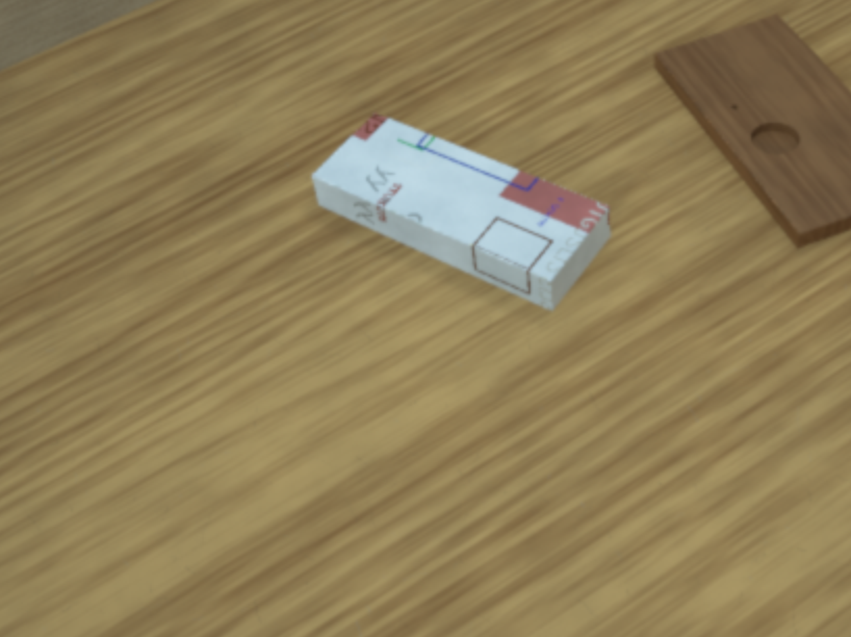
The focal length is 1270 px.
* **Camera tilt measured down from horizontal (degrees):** 51 degrees
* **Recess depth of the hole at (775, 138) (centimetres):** 0.7 centimeters
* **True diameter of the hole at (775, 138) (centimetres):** 2.9 centimeters
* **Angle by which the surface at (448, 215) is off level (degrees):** 0 degrees
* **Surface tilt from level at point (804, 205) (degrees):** 0 degrees
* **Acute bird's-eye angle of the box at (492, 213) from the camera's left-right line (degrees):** 35 degrees
